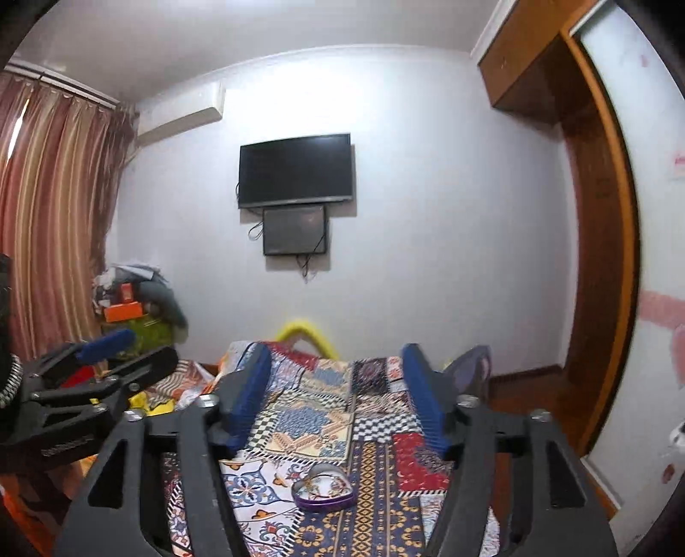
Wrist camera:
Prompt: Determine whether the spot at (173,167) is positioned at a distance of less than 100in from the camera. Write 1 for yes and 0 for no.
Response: 1

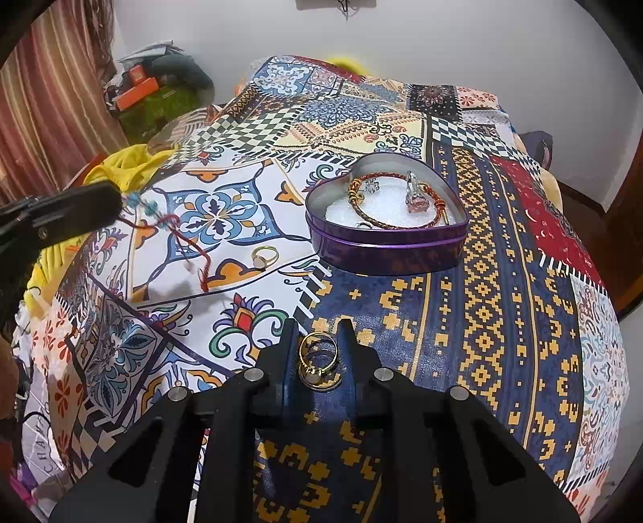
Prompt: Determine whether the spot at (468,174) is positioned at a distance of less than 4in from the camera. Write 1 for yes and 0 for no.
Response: 0

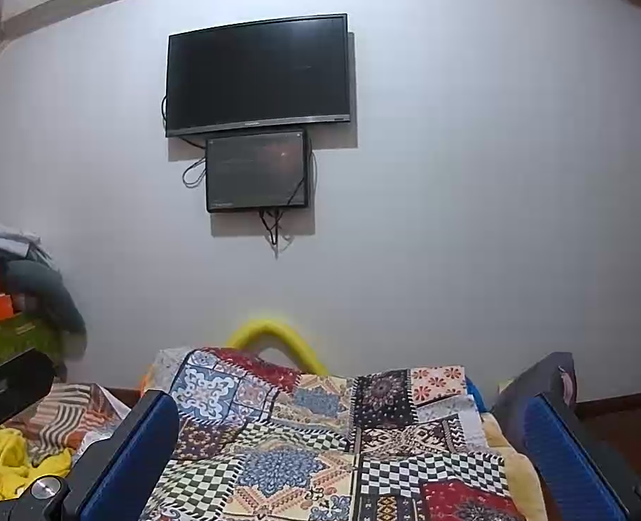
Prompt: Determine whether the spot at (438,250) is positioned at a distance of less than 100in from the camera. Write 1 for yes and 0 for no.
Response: 1

